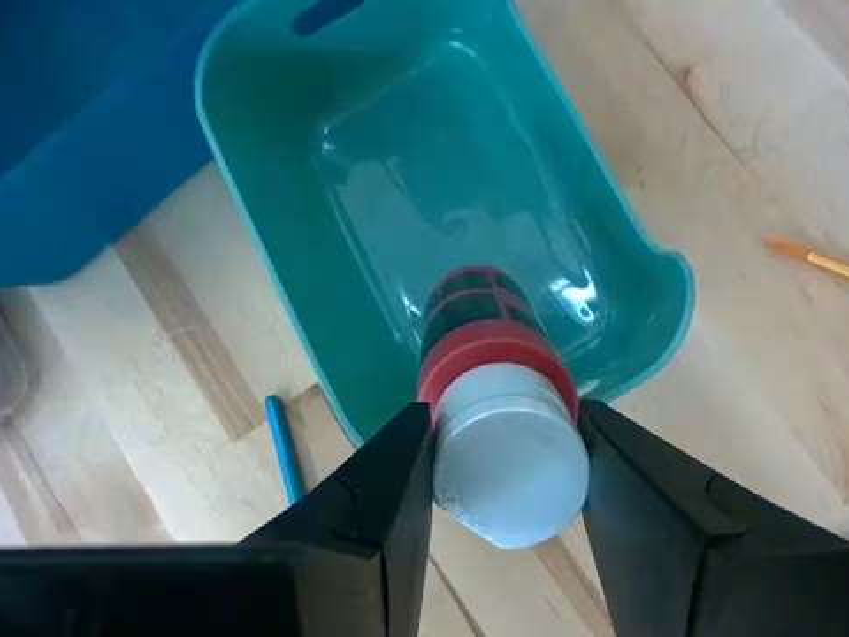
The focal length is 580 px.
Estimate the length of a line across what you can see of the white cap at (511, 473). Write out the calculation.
Real span ≈ 3.2 cm
Edge pixels: (511, 363), (511, 547)
Apparent span = 547 - 363 = 184 px
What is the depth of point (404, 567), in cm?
7.1
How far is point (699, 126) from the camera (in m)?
0.21
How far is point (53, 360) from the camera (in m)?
0.24
